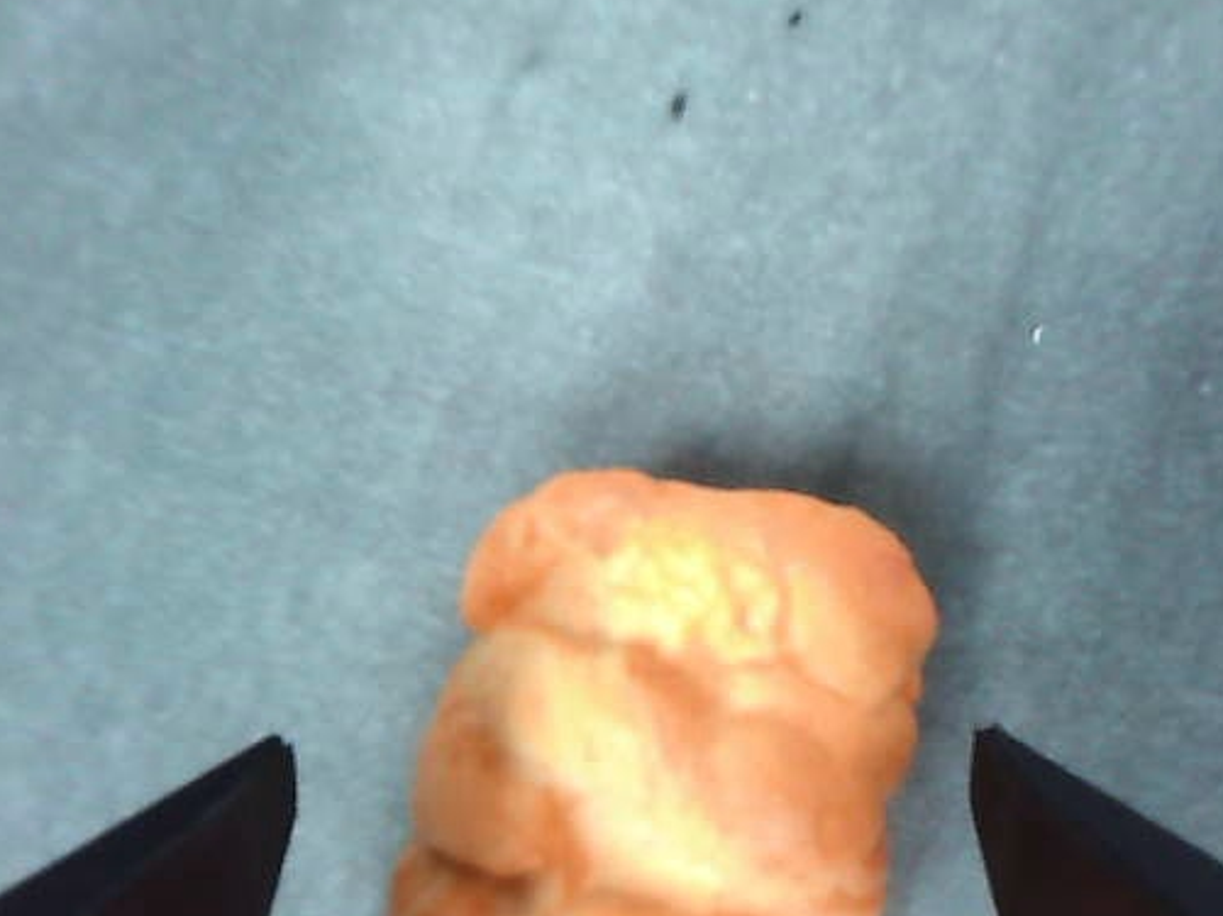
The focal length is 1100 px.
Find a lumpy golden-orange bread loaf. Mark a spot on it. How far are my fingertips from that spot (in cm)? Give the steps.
Where the fingertips would meet: pixel (640, 769), depth ≈ 12.3 cm
Lumpy golden-orange bread loaf: pixel (665, 787), depth ≈ 11.3 cm
Forward = object depth - fingertip depth = 11.3 - 12.3 = -1.0 cm
Right of the fingertips ≈ 0.2 cm
Down from the fingertips ≈ -0.1 cm
Total distance = √(forward² + right² + down²) = √((-1.0)² + 0.2² + (-0.1)²) = 1.0 cm
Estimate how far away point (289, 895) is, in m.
0.159
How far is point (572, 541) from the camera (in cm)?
13.0
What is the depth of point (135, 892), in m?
0.090
